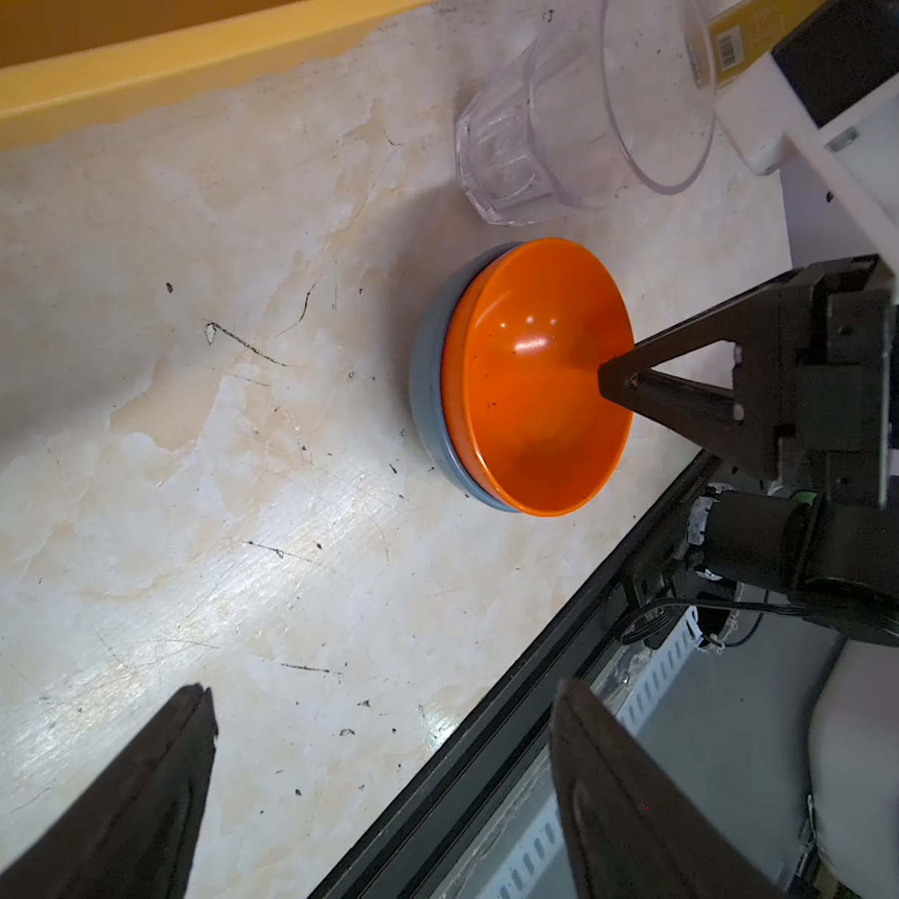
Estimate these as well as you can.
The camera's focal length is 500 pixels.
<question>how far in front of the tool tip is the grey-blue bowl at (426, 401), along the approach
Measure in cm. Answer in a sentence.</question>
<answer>For the fingertips to be even with the grey-blue bowl at (426, 401), the arm must advance 13.5 cm.</answer>
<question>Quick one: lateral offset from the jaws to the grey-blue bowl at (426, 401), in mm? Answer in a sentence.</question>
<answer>In the left-right direction, the grey-blue bowl at (426, 401) is displaced from the claw by 24 mm to the right.</answer>
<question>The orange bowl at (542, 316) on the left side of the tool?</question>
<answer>No.</answer>
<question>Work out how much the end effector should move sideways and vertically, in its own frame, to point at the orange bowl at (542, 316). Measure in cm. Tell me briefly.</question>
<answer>Shift 8.5 cm to the right and 2.2 cm up.</answer>
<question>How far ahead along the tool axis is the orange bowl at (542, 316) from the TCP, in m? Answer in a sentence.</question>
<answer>Projected onto the approach axis, the distance from the fingertips to the orange bowl at (542, 316) comes to 0.183 m.</answer>
